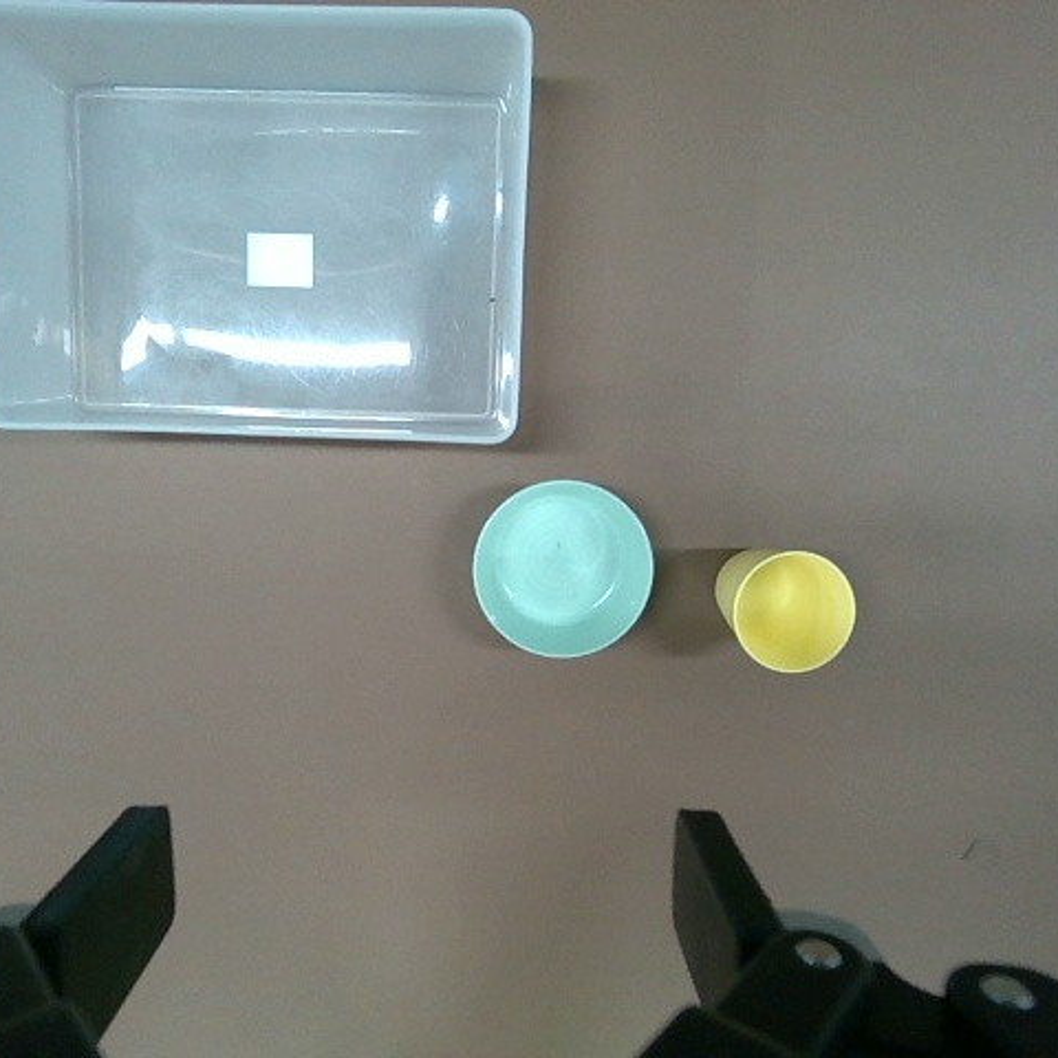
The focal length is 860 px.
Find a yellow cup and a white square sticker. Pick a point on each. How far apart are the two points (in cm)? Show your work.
Yellow cup: pixel (785, 600), depth ≈ 57.3 cm
White square sticker: pixel (276, 254), depth ≈ 58.6 cm
Gap across the image ≈ 41.9 cm
Depth gap = 58.6 - 57.3 = 1.3 cm
Distance = √(gap across the image² + depth gap²) = √(41.9² + 1.3²) = 41.9 cm
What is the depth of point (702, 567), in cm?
61.2
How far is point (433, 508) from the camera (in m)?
0.608
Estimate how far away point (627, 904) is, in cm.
64.8
